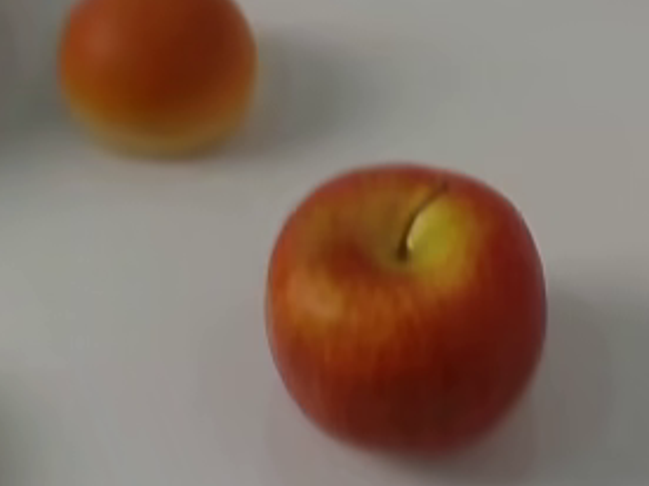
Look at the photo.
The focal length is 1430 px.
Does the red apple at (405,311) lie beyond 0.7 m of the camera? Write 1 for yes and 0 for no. 0
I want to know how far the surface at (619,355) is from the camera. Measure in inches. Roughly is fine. The surface at (619,355) sits about 17 in away.
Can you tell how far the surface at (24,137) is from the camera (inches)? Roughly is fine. Roughly 20 in from the viewpoint.
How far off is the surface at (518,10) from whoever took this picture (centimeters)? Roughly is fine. The camera is 53 cm from the surface at (518,10).
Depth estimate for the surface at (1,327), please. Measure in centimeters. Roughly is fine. Estimated at 45 cm.
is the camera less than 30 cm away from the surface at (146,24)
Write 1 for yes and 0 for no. 0
